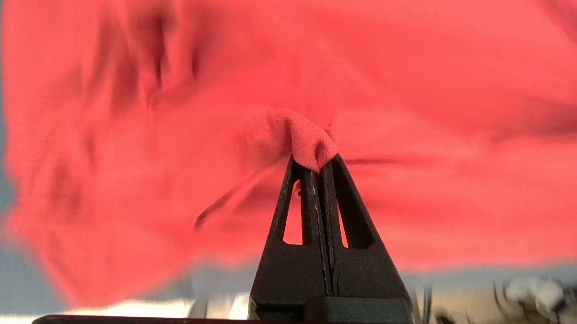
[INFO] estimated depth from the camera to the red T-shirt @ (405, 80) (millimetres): 188
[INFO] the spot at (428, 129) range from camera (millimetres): 196
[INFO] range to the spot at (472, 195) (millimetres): 215
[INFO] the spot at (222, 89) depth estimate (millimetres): 185
